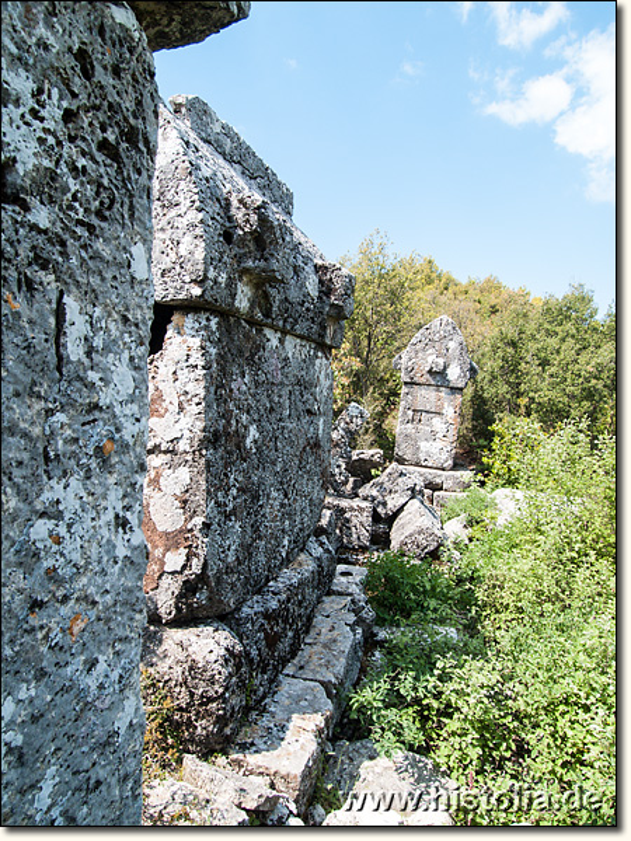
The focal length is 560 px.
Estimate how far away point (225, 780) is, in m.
1.83
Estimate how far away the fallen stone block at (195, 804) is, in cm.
170.6
